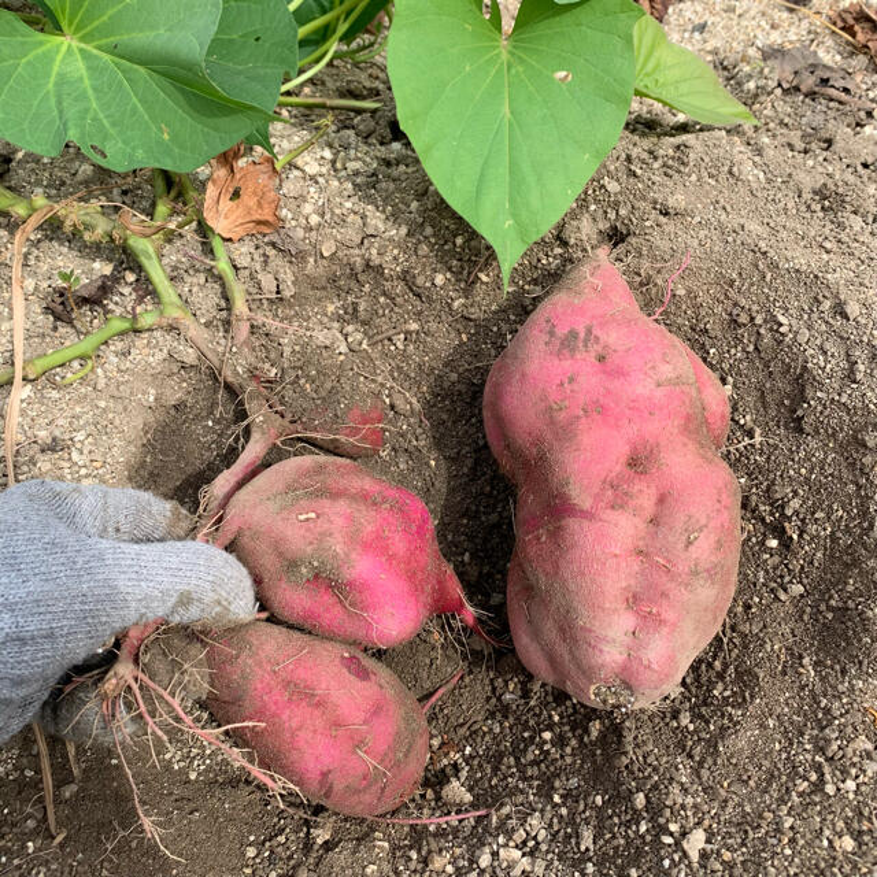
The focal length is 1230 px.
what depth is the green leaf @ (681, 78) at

49.9 cm

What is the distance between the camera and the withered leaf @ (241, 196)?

48.2 cm

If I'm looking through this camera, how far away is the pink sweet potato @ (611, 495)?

42.6 cm

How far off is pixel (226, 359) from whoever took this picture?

46.7 cm

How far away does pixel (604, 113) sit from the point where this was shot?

43.6 cm

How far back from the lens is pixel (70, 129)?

42.0 cm

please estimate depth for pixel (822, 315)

47.6 cm

